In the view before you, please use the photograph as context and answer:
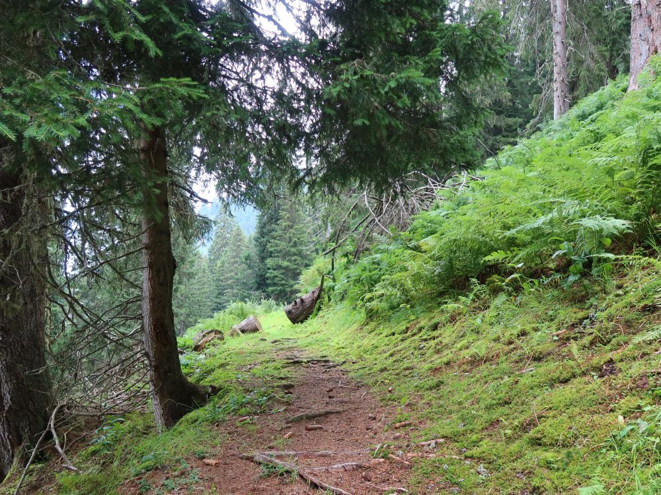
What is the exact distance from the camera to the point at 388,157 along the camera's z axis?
15.2 ft

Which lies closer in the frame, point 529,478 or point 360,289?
point 529,478

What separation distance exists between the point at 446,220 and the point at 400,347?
2.47 meters

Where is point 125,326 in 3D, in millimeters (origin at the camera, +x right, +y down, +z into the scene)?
(-2926, 1126, 5637)

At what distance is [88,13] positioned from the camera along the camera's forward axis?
315cm

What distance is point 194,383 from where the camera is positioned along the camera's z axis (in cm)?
552

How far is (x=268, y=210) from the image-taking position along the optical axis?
6.58 m

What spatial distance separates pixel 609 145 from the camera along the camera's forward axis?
4.01m

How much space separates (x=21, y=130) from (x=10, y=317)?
113 inches

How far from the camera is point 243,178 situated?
17.1 ft

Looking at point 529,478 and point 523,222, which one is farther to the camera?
point 523,222

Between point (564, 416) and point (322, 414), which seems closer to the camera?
point (564, 416)

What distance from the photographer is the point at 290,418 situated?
411 cm

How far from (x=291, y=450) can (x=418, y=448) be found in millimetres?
1108

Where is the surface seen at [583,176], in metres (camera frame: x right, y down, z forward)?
(2.52, -0.71, 3.94)

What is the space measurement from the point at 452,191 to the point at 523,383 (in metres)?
5.73

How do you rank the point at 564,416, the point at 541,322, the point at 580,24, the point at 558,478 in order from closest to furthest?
the point at 558,478 < the point at 564,416 < the point at 541,322 < the point at 580,24

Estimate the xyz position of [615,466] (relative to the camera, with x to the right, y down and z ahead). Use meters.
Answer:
(1.33, 1.03, 1.84)

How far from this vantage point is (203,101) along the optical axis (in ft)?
12.5

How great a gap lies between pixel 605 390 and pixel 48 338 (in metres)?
6.06

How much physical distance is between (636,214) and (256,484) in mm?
3807

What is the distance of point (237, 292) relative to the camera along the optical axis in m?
40.2

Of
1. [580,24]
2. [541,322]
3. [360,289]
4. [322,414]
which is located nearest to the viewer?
[541,322]
